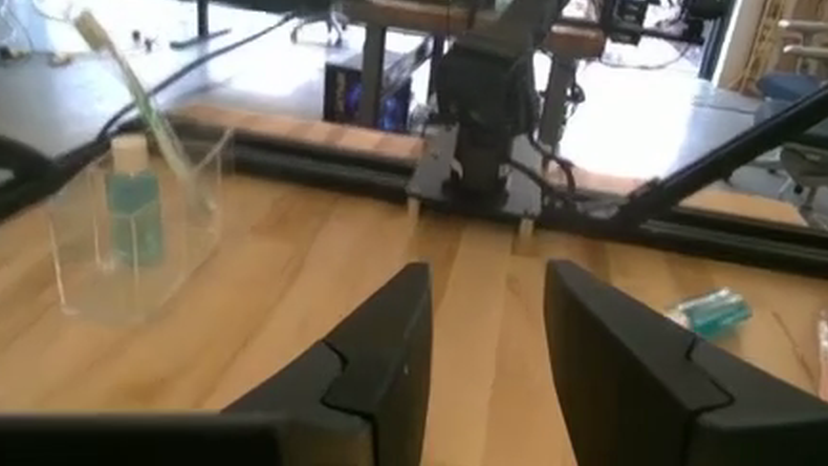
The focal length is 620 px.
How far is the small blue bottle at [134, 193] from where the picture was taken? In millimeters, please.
~421 mm
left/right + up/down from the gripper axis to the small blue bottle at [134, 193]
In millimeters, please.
left 218 mm, down 99 mm
